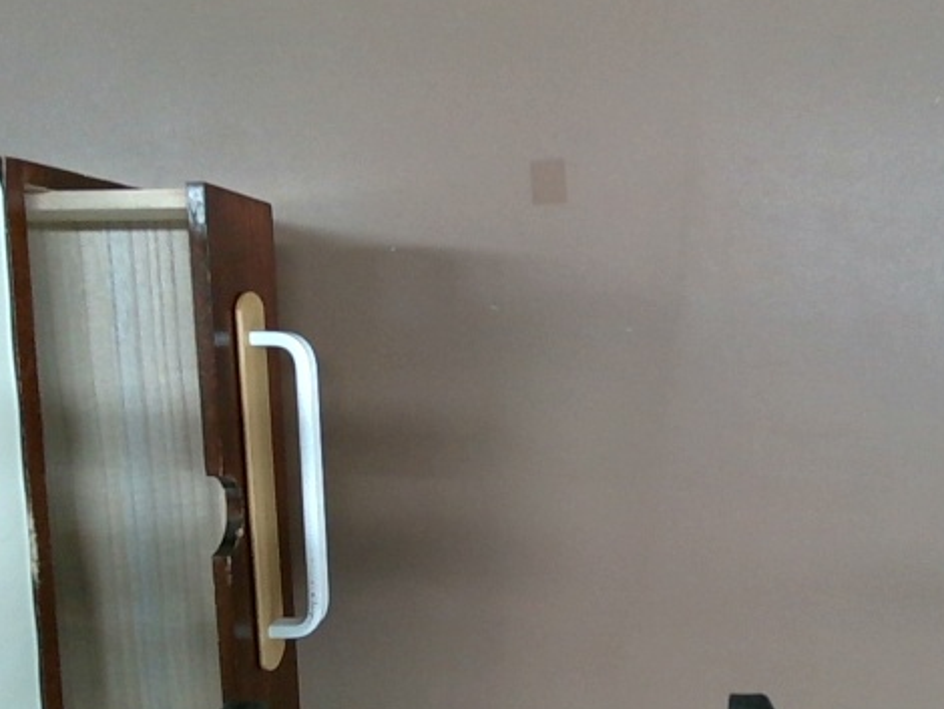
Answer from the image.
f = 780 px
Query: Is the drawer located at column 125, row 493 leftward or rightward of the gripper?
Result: Left
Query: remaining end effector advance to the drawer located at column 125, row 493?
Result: Approx. 26.7 centimetres
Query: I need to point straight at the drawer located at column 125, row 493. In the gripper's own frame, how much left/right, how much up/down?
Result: Left: 22.2 centimetres, down: 3.1 centimetres
